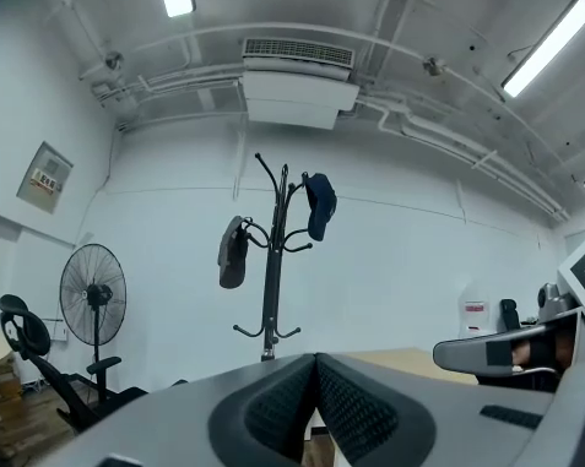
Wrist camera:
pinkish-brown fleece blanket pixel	No pinkish-brown fleece blanket in this image.
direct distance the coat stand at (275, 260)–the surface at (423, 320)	1.66 m.
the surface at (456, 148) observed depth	1.68 m.
